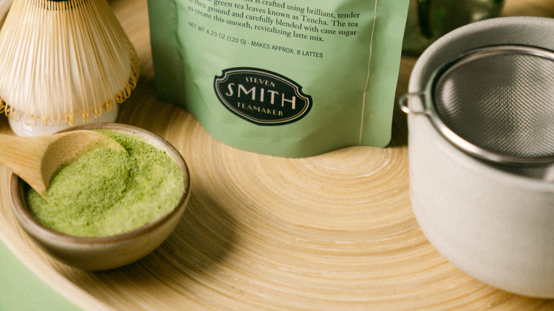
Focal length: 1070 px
In this image, which is closer: the oval logo badge or the small ceramic bowl at pixel column 112, row 244? -> small ceramic bowl
Is the spot at column 54, row 217 out past 0.8 m from the camera? -> No
From the camera, how far is the spot at column 240, row 112 in meters? Roughly is fine. -> 0.52
Give the depth of the spot at column 140, row 34 relative to the camera. Answer in meters. Roughly is fine. -> 0.59
Checking: how far is the spot at column 29, row 212 from my camera right now in meters? Roughly is fine. -> 0.45
